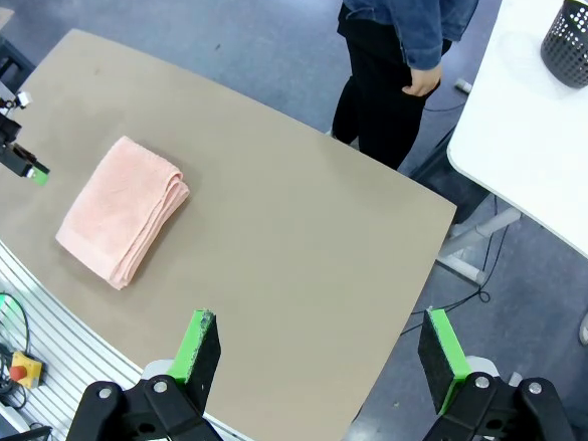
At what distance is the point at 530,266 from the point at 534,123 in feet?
3.680

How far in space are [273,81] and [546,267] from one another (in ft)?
5.780

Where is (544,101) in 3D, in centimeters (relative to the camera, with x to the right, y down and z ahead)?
(69.1, -33.3, 80.2)

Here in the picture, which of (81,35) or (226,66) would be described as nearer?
(81,35)

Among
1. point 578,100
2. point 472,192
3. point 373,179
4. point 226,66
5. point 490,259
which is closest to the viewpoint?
point 373,179

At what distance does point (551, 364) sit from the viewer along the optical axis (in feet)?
4.747

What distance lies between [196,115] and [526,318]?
1.736 m

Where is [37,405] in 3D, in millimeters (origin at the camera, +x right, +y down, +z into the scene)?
(-696, 492, 711)

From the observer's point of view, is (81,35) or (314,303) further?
(81,35)

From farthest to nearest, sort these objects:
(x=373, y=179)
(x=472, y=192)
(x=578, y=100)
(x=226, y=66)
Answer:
1. (x=226, y=66)
2. (x=472, y=192)
3. (x=578, y=100)
4. (x=373, y=179)

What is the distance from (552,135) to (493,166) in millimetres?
249

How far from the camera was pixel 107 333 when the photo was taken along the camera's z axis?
2.092 ft

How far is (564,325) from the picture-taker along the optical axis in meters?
1.503

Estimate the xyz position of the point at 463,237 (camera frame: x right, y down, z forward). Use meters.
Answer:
(0.606, 0.060, 1.201)

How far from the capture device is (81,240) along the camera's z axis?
630 mm

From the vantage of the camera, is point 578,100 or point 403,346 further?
point 403,346

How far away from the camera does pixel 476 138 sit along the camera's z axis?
2.501 ft

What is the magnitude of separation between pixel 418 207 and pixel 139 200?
55.4 cm

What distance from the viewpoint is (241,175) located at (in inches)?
28.73

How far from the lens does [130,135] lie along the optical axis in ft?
2.492

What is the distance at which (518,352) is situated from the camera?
1.477 meters

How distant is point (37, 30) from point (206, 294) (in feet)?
9.328

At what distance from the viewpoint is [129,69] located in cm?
81.5
